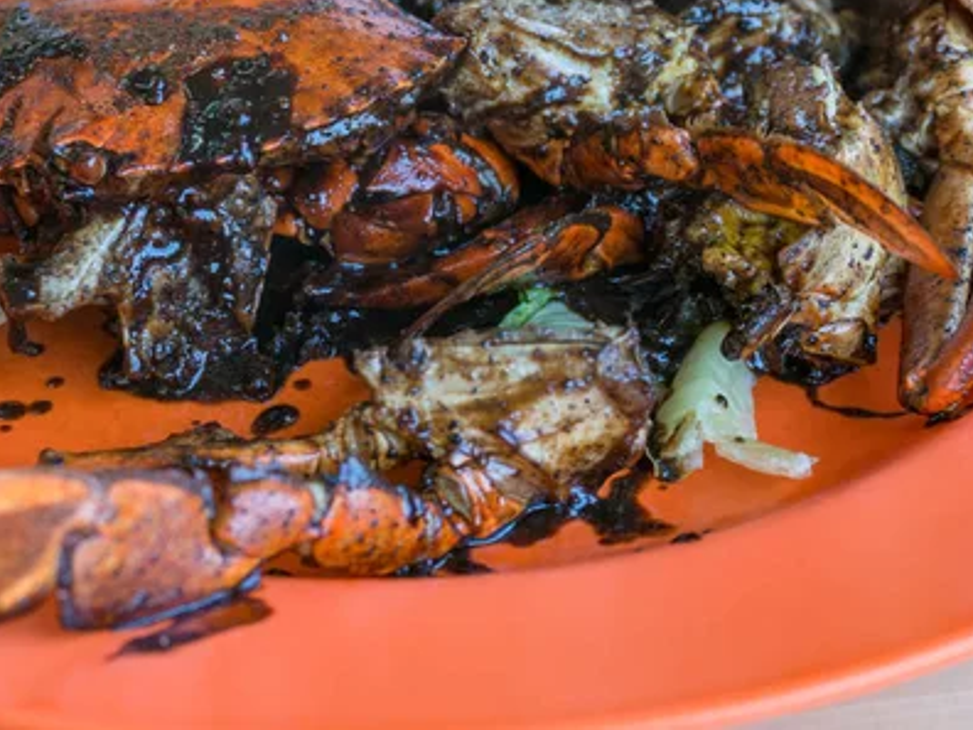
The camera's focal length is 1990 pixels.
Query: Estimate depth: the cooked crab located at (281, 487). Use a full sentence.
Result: The cooked crab located at (281, 487) sits 31.8 cm from the camera.
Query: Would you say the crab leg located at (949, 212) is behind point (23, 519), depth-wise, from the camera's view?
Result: Yes
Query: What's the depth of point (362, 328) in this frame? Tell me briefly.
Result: Measured from the camera, point (362, 328) is 39.3 cm away.
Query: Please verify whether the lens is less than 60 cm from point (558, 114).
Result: Yes
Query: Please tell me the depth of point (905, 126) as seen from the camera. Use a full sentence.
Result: From where the picture was taken, point (905, 126) is about 40.6 cm away.
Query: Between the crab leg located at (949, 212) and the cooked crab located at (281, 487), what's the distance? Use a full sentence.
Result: The crab leg located at (949, 212) and the cooked crab located at (281, 487) sit about 14.7 cm from each other.
